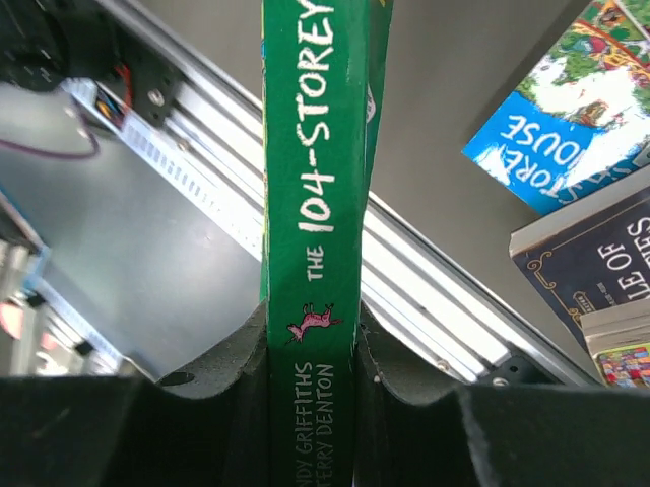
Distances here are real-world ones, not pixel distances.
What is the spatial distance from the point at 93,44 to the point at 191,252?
9.21 inches

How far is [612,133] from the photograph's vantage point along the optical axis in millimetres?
249

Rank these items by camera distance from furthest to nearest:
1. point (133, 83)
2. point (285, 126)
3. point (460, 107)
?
point (133, 83)
point (460, 107)
point (285, 126)

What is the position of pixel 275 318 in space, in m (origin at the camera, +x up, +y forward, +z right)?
(-0.017, 0.095, -0.012)

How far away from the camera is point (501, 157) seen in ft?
0.920

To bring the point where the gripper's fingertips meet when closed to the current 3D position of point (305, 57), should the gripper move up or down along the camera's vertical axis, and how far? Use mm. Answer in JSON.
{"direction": "up", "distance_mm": 60}

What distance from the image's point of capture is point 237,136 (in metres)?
0.397

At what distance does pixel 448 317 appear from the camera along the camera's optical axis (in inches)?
14.54

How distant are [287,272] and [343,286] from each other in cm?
1.3

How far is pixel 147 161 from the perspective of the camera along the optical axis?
0.460m

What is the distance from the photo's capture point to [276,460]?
10.2cm

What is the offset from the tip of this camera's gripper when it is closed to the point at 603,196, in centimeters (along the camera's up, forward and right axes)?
(5.2, 9.7, 17.8)

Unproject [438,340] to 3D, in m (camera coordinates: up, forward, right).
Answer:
(-0.090, 0.382, 0.109)

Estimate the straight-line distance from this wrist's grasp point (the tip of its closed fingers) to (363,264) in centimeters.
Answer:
24.2

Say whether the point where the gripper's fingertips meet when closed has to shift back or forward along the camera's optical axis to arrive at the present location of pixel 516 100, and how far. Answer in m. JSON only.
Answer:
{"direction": "forward", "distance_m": 0.113}

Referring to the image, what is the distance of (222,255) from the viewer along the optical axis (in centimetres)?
45.9

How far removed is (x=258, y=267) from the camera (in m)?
0.443

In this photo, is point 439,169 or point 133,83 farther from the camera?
point 133,83

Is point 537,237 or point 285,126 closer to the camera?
point 285,126

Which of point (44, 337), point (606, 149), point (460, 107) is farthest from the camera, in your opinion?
point (44, 337)

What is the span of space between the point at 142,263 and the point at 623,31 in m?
0.531

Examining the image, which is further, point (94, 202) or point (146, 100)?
point (94, 202)

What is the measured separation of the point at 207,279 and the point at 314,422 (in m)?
0.408

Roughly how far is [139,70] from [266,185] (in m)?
0.403

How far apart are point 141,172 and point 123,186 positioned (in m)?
0.040

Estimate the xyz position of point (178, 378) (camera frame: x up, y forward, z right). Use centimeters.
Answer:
(-2.4, 7.2, -2.7)

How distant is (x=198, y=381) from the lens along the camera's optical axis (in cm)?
7.1
